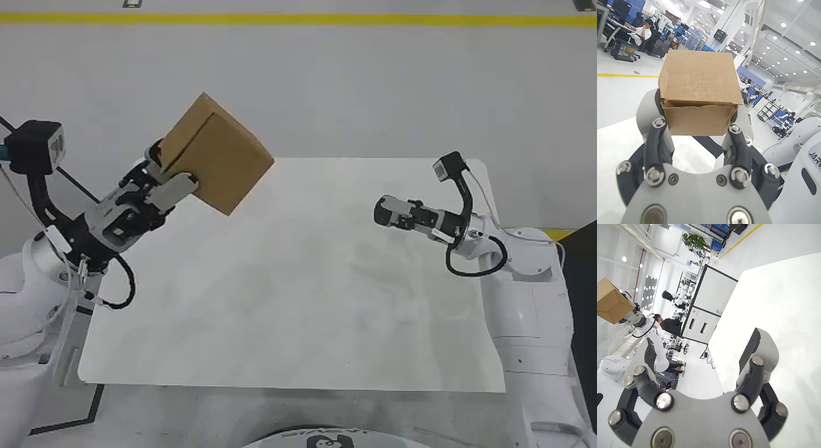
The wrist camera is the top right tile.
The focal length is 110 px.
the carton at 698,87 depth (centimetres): 10.3
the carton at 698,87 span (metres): 0.102
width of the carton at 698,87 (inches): 2.8
